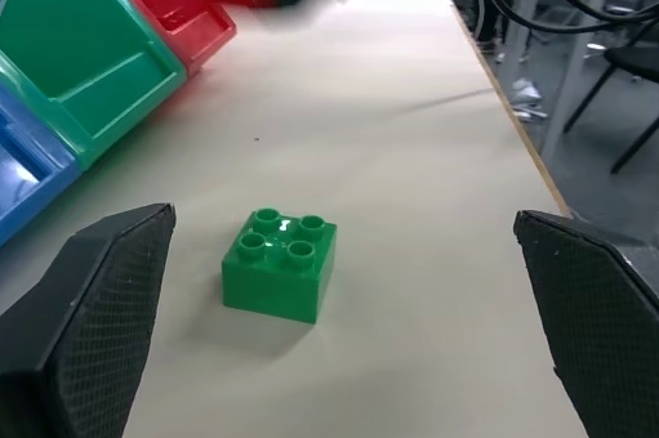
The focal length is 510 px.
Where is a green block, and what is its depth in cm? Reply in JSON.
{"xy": [277, 267], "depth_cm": 16.3}
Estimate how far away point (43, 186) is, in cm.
17.2
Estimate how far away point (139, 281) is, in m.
0.082
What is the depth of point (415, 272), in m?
0.193
